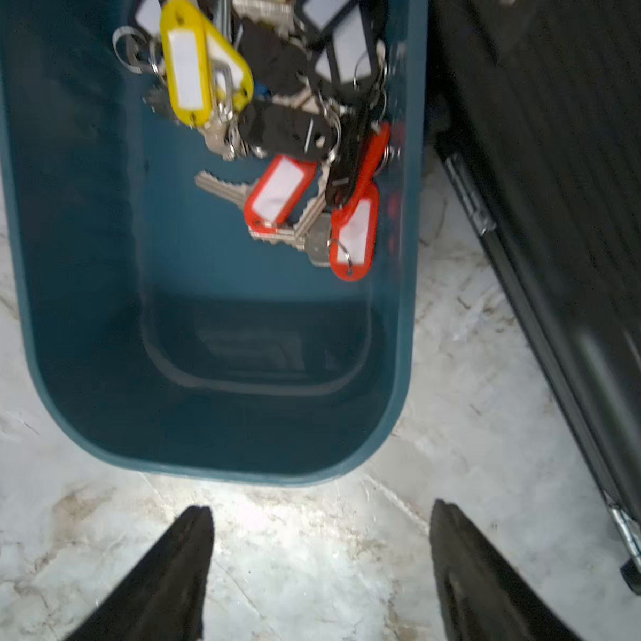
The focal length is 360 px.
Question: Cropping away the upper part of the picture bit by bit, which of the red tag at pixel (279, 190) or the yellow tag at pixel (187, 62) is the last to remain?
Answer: The red tag

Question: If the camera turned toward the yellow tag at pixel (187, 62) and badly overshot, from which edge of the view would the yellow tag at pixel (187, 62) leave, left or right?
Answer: Right

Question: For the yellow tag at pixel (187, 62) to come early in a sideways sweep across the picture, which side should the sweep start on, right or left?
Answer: Left

